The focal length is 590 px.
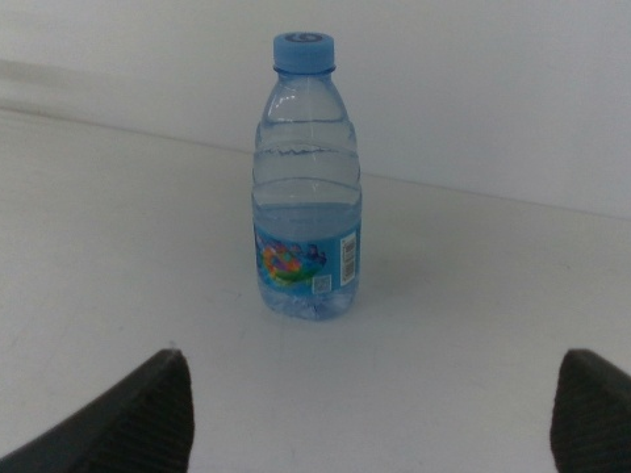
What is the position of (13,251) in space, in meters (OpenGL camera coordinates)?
(-0.216, -0.011, -0.434)

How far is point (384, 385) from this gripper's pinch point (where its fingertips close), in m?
0.207

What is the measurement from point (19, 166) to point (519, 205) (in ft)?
1.497

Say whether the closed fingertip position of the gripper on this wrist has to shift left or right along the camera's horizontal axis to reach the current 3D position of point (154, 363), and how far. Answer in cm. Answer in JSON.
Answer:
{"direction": "left", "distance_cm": 4.0}

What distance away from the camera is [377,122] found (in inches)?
20.74

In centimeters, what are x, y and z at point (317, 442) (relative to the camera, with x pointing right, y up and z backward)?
(0.1, -9.9, -28.5)

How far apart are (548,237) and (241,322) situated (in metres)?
0.253

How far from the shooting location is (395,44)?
0.488 meters

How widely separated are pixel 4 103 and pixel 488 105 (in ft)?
1.769

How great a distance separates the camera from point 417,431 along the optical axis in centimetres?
29.1

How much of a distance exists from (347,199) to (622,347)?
18.5cm

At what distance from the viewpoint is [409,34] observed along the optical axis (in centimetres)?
48.0

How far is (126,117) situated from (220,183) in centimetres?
16.6

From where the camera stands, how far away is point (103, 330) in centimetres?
35.7

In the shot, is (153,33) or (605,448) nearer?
(605,448)

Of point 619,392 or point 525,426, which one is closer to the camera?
point 619,392

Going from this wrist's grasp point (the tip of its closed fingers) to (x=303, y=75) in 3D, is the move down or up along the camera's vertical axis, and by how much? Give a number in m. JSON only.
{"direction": "up", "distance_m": 0.115}

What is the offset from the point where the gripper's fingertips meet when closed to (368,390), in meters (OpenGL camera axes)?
(0.017, -0.049, -0.196)

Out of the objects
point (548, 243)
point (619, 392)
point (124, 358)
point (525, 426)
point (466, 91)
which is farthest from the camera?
point (466, 91)

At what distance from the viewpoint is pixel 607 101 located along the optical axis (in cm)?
44.8

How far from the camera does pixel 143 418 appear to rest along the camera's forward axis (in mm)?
94

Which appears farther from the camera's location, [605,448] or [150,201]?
[150,201]

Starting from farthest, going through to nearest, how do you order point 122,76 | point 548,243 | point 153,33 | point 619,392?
point 122,76, point 153,33, point 548,243, point 619,392

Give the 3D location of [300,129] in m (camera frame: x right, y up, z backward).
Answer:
(-0.008, 0.057, -0.315)

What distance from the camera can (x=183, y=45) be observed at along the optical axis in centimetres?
56.4

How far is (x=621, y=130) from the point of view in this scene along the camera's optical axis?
454mm

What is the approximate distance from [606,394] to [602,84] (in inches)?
16.18
